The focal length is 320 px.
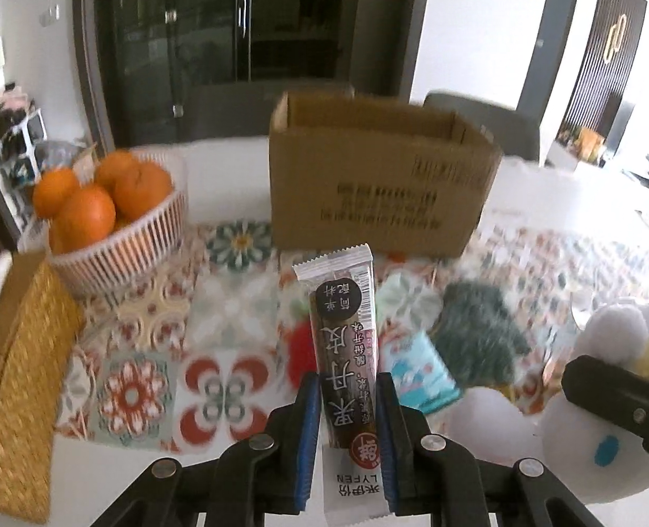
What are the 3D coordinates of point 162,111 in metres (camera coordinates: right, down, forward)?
(-0.816, -0.780, 1.355)

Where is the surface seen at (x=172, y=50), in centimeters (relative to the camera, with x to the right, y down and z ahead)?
(-71.2, -100.8, 114.6)

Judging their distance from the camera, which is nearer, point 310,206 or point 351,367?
point 351,367

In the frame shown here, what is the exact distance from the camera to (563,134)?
2075mm

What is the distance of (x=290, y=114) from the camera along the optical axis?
15.42 inches

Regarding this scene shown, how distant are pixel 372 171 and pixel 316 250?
0.118m

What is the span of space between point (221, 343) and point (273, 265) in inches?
4.35

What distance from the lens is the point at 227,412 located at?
238mm

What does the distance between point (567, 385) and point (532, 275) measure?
1.133 feet

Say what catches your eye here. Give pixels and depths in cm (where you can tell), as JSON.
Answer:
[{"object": "open cardboard box", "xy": [377, 180], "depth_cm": 30.5}, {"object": "table", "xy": [224, 159], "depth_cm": 55.9}, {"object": "patterned cloth", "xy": [229, 311], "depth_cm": 31.3}, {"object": "long snack bar packet", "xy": [345, 364], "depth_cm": 11.5}, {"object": "woven yellow case", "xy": [8, 390]}, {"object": "pale blue packet", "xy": [419, 369], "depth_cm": 24.3}]

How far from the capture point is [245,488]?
0.193ft

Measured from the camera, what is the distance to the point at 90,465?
185 mm

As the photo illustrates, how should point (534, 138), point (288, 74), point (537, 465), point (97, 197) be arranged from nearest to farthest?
point (537, 465) < point (97, 197) < point (534, 138) < point (288, 74)

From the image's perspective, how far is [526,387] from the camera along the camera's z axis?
0.257 meters

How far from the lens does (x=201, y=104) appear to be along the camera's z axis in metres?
0.592

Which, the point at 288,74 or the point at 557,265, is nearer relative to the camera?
the point at 557,265

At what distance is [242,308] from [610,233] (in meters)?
0.732

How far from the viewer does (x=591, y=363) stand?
7.9 centimetres
